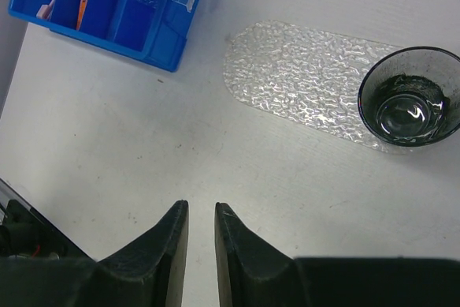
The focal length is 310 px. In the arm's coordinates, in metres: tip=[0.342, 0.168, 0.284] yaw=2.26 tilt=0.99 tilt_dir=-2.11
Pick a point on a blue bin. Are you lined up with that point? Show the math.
Blue bin: pixel (135, 22)
Where the gripper would land if it went straight down: (302, 191)
Gap right in the image ≈ -0.250 m
Gap up in the image ≈ 0.263 m
Image right, in the arm's axes = (cos(yaw), sin(yaw)) = (cos(2.26), sin(2.26)) = (-0.636, 0.772)
Image up, in the arm's axes = (-sin(yaw), cos(yaw)) = (-0.772, -0.636)
Move = gap right × image right + gap up × image up = -0.250 × (-0.636, 0.772) + 0.263 × (-0.772, -0.636) = (-0.044, -0.360) m
Goal = tip + move = (0.342, 0.168) + (-0.044, -0.360) = (0.298, -0.192) m
Distance to move = √((-0.044)² + (-0.360)²) = 0.363 m
Lined up (within 0.02 m)? 0.363 ≥ 0.02, so no
